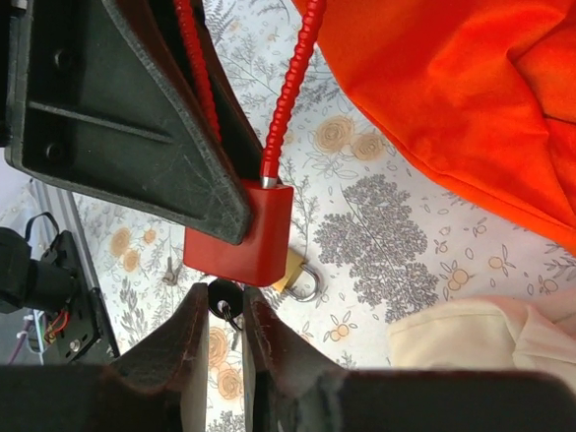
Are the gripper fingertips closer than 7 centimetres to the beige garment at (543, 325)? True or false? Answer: False
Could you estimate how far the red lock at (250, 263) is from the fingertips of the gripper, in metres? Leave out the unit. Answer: 0.023
